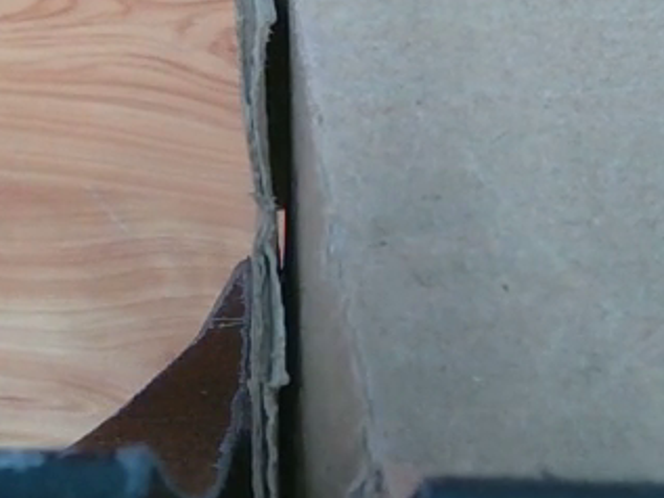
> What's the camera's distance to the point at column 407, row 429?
2.6 inches
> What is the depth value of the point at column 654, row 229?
3.0 inches
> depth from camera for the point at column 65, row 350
9.8 inches
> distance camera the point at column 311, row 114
3.2 inches
